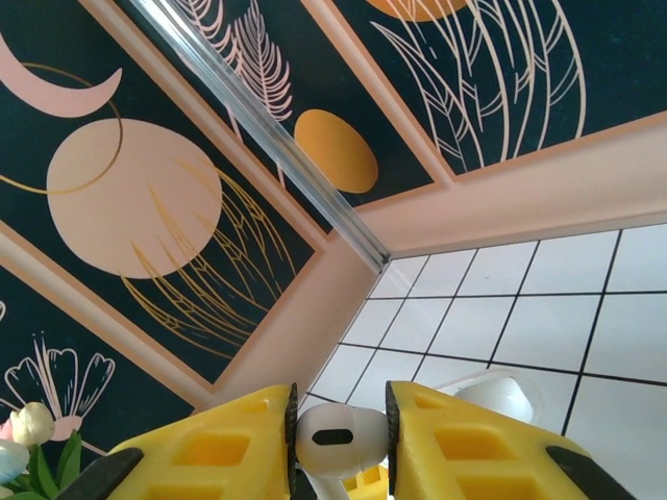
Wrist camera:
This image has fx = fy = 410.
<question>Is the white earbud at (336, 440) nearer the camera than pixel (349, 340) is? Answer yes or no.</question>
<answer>Yes</answer>
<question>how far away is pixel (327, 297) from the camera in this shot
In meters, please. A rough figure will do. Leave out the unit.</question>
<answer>0.81</answer>
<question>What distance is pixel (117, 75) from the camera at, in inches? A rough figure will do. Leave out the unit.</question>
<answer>25</answer>
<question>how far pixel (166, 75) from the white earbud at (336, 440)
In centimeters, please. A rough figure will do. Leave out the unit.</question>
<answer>74</answer>
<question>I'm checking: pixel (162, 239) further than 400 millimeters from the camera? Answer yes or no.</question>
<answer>Yes</answer>
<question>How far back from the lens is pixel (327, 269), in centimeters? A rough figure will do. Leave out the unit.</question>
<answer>82</answer>
